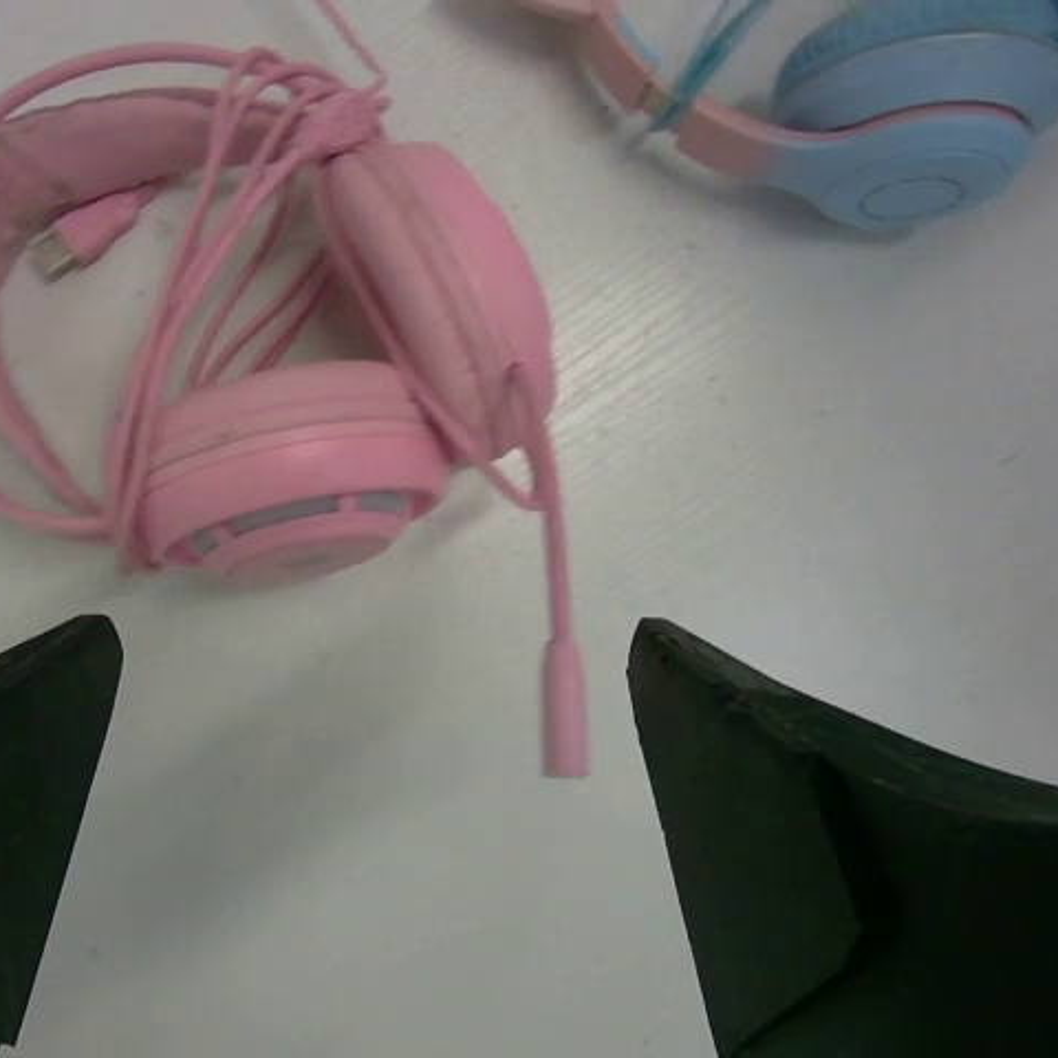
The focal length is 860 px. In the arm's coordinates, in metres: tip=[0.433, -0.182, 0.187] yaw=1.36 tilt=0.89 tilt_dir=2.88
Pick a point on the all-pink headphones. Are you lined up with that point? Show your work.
All-pink headphones: pixel (272, 474)
Spot straight below the gripper: (361, 587)
Gap right in the picture ~ -0.025 m
Gap up in the picture ~ 0.035 m
Picture right, in the arm's axes = (cos(yaw), sin(yaw)) = (cos(1.36), sin(1.36)) = (0.209, 0.978)
Picture up, in the arm's axes = (-sin(yaw), cos(yaw)) = (-0.978, 0.209)
Move = gap right * picture right + gap up * picture up = -0.025 * (0.209, 0.978) + 0.035 * (-0.978, 0.209) = (-0.039, -0.017) m
Goal = tip + move = (0.433, -0.182) + (-0.039, -0.017) = (0.394, -0.199) m
Length of the move = sqrt((-0.039)**2 + (-0.017)**2) = 0.043 m
Lined up (within 0.02 m)? 0.043 >= 0.02, so no
